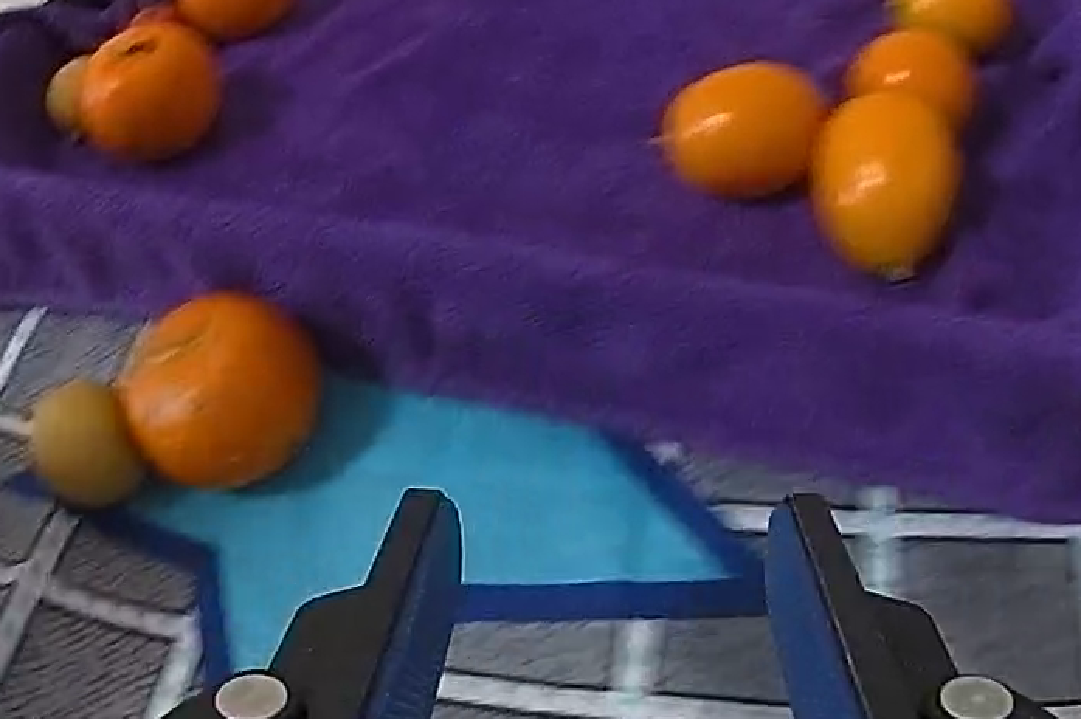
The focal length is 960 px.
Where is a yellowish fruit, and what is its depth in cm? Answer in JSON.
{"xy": [883, 168], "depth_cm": 19.6}
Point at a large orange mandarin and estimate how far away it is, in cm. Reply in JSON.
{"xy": [219, 385], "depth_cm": 17.1}
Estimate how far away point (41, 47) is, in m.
0.27
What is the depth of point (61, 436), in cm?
17.3
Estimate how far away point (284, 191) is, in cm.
24.0
